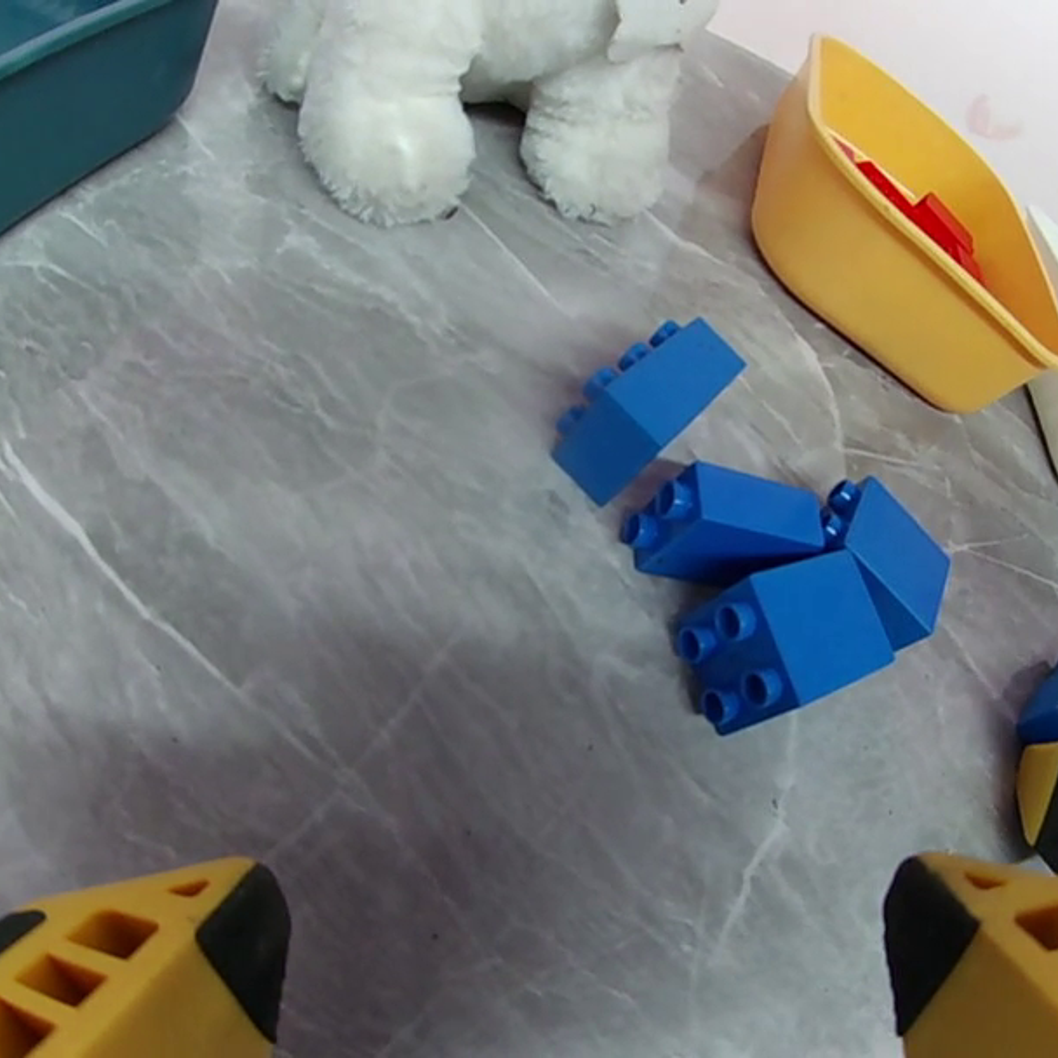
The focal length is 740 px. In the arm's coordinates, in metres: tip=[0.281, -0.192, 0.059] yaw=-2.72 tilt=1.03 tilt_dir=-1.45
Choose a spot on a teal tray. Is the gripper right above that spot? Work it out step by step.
Teal tray: at (56, 112)
Where the gripper would land: (478, 901)
Gap right in the picture ≈ -0.143 m
Gap up in the picture ≈ 0.150 m
Picture right, in the arm's axes = (cos(yaw), sin(yaw)) = (cos(-2.72), sin(-2.72)) = (-0.912, -0.409)
Picture up, in the arm's axes = (-sin(yaw), cos(yaw)) = (0.409, -0.912)
Move = gap right × picture right + gap up × picture up = -0.143 × (-0.912, -0.409) + 0.150 × (0.409, -0.912) = (0.192, -0.078) m
New position = tip + move = (0.281, -0.192) + (0.192, -0.078) = (0.473, -0.270) m
Length of the move = √(0.192² + (-0.078)²) = 0.207 m
Lined up (within 0.02 m)? 0.207 ≥ 0.02, so no
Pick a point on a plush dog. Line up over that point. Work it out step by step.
Plush dog: at (381, 75)
Where the gripper would land: (478, 901)
Gap right in the picture ≈ -0.061 m
Gap up in the picture ≈ 0.191 m
Picture right, in the arm's axes = (cos(yaw), sin(yaw)) = (cos(-2.72), sin(-2.72)) = (-0.912, -0.409)
Picture up, in the arm's axes = (-sin(yaw), cos(yaw)) = (0.409, -0.912)
Move = gap right × picture right + gap up × picture up = -0.061 × (-0.912, -0.409) + 0.191 × (0.409, -0.912) = (0.134, -0.149) m
New position = tip + move = (0.281, -0.192) + (0.134, -0.149) = (0.415, -0.341) m
Length of the move = √(0.134² + (-0.149)²) = 0.200 m
Already lined up (within 0.02 m)? 0.200 ≥ 0.02, so no
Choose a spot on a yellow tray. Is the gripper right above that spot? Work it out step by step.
Yellow tray: at (961, 340)
Where the gripper would land: (478, 901)
Gap right in the picture ≈ 0.167 m
Gap up in the picture ≈ 0.189 m
Picture right, in the arm's axes = (cos(yaw), sin(yaw)) = (cos(-2.72), sin(-2.72)) = (-0.912, -0.409)
Picture up, in the arm's axes = (-sin(yaw), cos(yaw)) = (0.409, -0.912)
Move = gap right × picture right + gap up × picture up = 0.167 × (-0.912, -0.409) + 0.189 × (0.409, -0.912) = (-0.075, -0.241) m
New position = tip + move = (0.281, -0.192) + (-0.075, -0.241) = (0.206, -0.433) m
Length of the move = √((-0.075)² + (-0.241)²) = 0.252 m
Lined up (within 0.02 m)? 0.252 ≥ 0.02, so no
